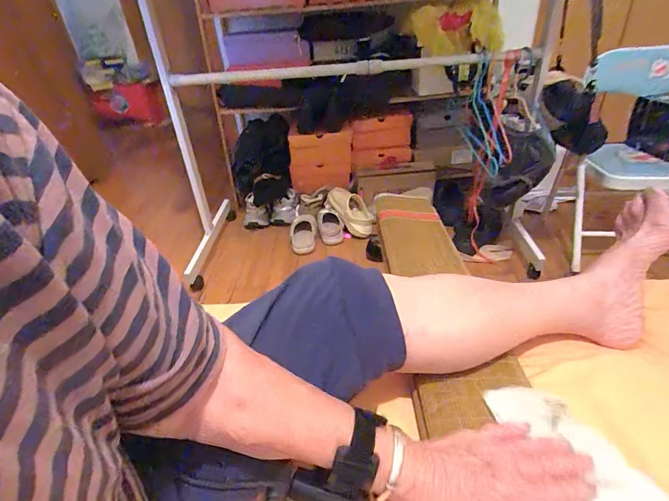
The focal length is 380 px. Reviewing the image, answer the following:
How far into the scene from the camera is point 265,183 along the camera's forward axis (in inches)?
54.73

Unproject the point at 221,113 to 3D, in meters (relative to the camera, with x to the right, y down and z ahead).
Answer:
(-0.415, -0.505, 1.389)

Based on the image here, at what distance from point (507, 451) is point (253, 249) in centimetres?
119.3

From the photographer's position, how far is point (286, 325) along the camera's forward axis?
36.6cm

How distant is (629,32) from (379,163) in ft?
3.280

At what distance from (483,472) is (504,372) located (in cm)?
15.4

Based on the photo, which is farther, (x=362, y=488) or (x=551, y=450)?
(x=551, y=450)

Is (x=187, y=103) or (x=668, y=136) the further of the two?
(x=187, y=103)

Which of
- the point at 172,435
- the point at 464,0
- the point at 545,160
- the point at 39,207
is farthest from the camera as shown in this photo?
the point at 464,0

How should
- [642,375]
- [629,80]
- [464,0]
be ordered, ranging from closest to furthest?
[642,375], [629,80], [464,0]

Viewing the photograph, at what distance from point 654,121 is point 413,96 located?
0.695m

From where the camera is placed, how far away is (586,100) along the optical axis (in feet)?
2.699

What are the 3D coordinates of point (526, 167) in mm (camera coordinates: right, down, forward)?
(466, -202, 921)

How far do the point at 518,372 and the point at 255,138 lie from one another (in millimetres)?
1231

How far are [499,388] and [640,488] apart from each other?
13.7cm

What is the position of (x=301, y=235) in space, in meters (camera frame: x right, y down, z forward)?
(-0.116, -0.054, 1.324)

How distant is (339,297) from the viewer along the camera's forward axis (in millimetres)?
378

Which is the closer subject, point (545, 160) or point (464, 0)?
point (545, 160)

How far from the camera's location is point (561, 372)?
464 millimetres

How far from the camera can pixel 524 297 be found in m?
0.482

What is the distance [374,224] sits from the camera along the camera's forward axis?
48.13 inches

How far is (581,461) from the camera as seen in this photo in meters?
0.346

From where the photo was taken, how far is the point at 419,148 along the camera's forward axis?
1.407 meters
